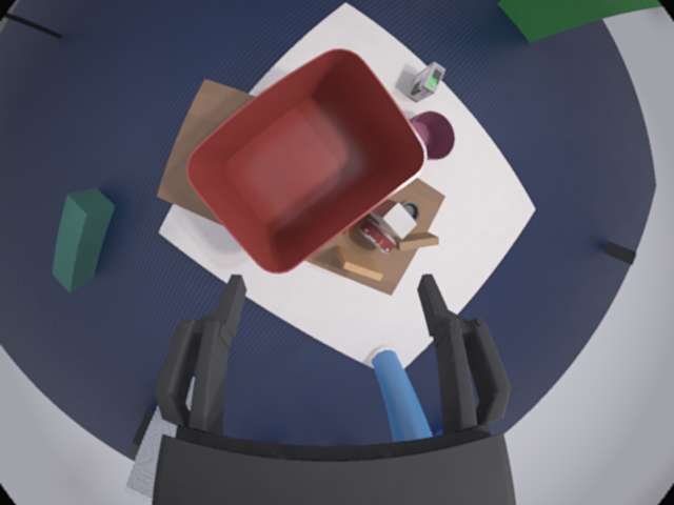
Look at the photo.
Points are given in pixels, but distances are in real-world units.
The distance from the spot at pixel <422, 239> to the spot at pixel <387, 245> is 10.2 centimetres.
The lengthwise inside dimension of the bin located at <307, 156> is 30.5 centimetres.
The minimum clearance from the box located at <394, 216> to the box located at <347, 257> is 8.3 centimetres.
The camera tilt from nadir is 20 deg.
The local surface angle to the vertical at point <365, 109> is 0 deg.
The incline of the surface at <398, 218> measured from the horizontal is 0 deg.
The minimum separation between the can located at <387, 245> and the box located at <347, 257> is 3.2 centimetres.
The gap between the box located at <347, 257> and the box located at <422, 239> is 6.4 centimetres.
